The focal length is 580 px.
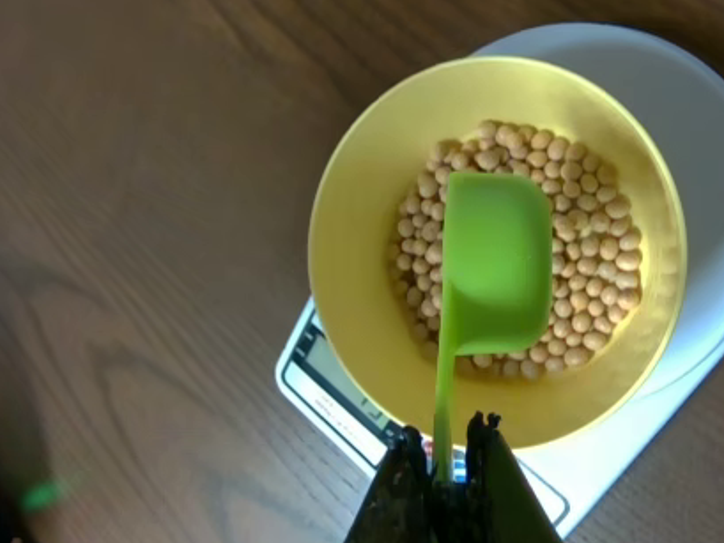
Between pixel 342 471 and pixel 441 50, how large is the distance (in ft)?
0.694

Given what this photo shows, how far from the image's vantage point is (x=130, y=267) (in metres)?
0.366

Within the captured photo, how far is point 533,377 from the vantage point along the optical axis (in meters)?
0.200

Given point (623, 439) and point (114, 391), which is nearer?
point (623, 439)

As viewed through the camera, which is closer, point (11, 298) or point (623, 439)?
point (623, 439)

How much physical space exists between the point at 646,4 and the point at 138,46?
11.10 inches

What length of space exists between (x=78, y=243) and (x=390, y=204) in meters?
0.256

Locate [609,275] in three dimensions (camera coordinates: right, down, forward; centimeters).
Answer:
(8.4, 0.1, 18.5)

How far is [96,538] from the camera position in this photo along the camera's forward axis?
39.1 cm

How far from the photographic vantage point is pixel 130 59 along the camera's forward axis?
1.184ft

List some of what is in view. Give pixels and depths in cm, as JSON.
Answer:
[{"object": "beans", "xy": [586, 262], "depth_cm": 18.8}]

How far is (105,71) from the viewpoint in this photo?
372 millimetres

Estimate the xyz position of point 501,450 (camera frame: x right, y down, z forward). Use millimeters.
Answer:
(20, 26, 81)

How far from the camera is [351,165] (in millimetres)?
197

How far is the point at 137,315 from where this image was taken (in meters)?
0.365

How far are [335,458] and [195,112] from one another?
0.206 m

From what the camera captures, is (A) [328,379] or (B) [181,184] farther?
(B) [181,184]

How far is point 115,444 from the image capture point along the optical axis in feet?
1.242
